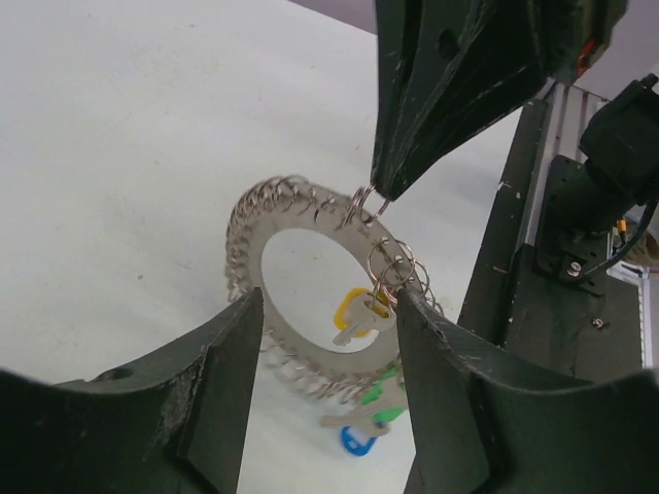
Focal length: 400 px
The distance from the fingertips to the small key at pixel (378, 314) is 5.9 centimetres.
